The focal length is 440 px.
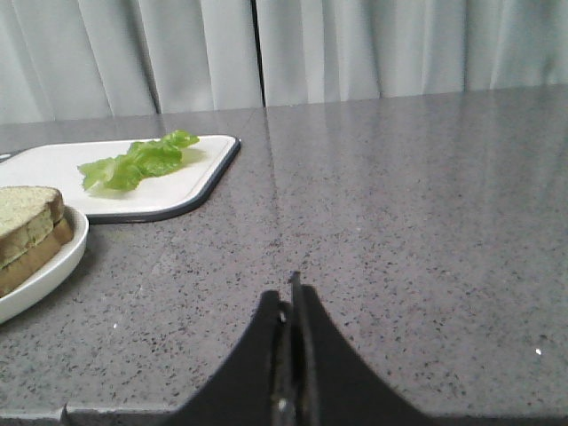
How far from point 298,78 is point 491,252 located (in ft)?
1.759

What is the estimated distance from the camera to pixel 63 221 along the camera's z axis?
0.356 metres

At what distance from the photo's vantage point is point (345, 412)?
0.063 meters

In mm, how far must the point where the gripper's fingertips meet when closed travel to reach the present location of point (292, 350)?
24

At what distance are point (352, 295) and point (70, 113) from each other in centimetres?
73.7

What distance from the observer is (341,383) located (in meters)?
0.071

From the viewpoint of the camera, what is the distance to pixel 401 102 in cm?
70.3

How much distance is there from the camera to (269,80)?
0.760m

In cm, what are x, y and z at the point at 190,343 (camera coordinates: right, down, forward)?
(-5.0, 7.7, 24.0)

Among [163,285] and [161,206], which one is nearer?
[163,285]

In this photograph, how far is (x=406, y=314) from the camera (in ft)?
0.802

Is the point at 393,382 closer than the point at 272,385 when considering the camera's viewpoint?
No

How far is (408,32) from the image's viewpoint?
69.1 centimetres

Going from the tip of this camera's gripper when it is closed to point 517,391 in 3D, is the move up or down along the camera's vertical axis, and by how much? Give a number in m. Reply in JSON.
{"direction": "down", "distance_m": 0.051}

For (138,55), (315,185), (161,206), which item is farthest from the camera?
(138,55)

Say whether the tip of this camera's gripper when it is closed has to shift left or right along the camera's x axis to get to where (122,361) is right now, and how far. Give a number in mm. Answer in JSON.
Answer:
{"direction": "left", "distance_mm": 87}

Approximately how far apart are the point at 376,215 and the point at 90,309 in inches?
8.67

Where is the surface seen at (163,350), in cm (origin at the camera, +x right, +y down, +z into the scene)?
(-6.3, 8.0, 23.7)

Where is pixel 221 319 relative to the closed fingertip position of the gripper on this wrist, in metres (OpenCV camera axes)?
(-0.038, 0.036, 0.139)

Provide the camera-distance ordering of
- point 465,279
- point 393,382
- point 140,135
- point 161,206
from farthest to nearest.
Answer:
1. point 140,135
2. point 161,206
3. point 465,279
4. point 393,382

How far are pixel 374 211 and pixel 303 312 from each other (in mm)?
276

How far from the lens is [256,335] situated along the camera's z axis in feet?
0.290

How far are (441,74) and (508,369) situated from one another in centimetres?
60.9

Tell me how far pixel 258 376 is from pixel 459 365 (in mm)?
168

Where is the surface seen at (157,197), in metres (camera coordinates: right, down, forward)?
(-0.118, -0.005, 0.416)

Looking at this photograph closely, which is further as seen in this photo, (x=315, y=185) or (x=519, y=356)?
(x=315, y=185)

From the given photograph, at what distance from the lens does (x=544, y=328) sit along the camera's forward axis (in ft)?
0.738
